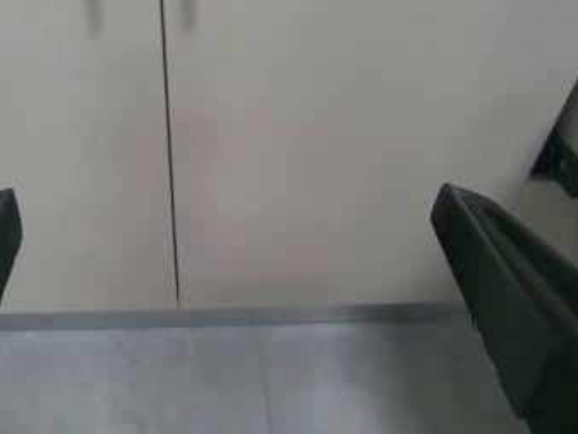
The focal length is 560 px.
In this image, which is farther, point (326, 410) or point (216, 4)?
point (326, 410)

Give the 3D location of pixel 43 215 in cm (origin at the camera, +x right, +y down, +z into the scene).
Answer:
(-29.5, -0.3, 63.5)

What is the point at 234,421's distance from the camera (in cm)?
81.1

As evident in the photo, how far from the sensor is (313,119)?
23.96 inches

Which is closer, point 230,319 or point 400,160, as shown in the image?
point 400,160

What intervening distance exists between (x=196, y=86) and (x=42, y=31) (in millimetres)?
155

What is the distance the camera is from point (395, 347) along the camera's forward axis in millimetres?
938

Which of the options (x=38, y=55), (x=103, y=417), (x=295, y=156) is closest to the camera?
(x=38, y=55)

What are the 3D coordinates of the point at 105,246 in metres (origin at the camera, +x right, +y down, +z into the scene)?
(-0.235, 0.037, 0.690)

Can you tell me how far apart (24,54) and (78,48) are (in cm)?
5.1

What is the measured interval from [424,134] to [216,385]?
1.571 ft

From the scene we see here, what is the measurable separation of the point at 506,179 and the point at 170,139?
0.40 metres

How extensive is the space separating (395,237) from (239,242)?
0.20 m

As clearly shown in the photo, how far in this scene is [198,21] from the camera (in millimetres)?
509

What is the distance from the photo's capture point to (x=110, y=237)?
68.2 centimetres

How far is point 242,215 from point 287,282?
0.15 meters

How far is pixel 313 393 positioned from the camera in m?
0.86

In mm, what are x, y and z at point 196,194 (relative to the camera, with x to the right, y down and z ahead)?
(-111, -27, 656)

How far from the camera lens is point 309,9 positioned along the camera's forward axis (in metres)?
0.52

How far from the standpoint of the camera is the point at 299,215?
0.70 meters

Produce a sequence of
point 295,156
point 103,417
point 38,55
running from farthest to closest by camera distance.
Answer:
1. point 103,417
2. point 295,156
3. point 38,55

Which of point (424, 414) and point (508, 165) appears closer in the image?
point (508, 165)

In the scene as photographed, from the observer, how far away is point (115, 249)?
2.291 feet
